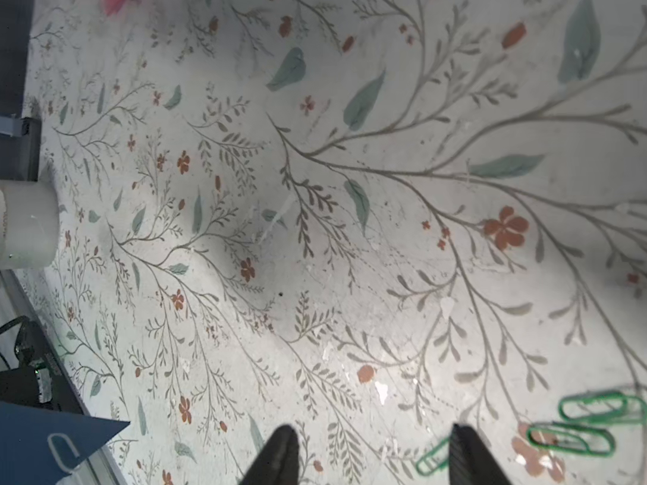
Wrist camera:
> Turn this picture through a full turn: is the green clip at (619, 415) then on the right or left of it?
Right
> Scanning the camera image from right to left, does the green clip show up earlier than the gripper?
Yes
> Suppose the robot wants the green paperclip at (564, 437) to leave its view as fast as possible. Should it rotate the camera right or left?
Left
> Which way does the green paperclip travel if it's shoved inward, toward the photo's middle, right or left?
Left
